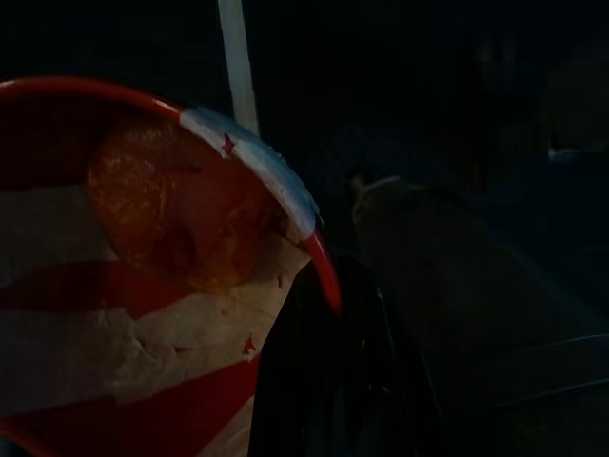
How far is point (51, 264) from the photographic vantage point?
0.445 feet

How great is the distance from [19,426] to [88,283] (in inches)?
1.87

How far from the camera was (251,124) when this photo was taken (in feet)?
2.020

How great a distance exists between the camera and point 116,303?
14.6cm

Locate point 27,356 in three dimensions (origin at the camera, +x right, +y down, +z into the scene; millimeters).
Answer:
(-92, 43, 127)

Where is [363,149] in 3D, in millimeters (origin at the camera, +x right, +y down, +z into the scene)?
(90, -123, 617)

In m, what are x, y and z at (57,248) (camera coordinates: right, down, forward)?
(-0.088, 0.008, 0.136)

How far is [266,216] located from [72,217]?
0.238ft

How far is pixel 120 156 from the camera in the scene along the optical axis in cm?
11.6

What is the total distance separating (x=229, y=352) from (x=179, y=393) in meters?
0.023

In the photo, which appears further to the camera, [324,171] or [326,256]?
[324,171]

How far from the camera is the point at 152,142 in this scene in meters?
0.113

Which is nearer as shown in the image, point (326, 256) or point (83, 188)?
point (326, 256)

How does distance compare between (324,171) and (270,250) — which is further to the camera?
(324,171)

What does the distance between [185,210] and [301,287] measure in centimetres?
6.0

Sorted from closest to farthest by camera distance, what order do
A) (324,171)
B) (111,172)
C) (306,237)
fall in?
(306,237), (111,172), (324,171)

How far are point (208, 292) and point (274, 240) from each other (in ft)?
0.113

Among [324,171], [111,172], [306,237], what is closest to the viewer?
[306,237]

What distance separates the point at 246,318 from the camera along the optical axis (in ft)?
0.466

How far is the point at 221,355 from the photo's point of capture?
0.470ft

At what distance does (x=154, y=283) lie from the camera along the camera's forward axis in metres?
0.145

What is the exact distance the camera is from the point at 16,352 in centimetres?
12.6
